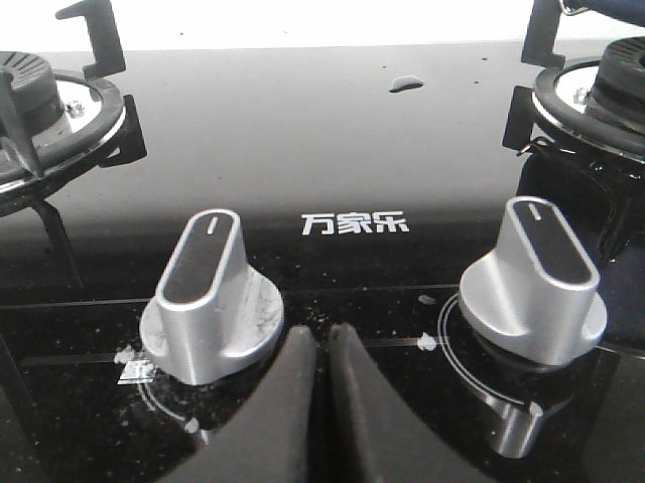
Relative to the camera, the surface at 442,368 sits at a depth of 15.6 cm.
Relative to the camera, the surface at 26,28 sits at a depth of 53.5 cm.
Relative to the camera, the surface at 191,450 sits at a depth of 13.5 cm.
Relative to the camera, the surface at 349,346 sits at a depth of 9.2 cm.
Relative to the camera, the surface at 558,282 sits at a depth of 12.7 cm.
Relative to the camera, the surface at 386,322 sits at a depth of 17.3 cm.
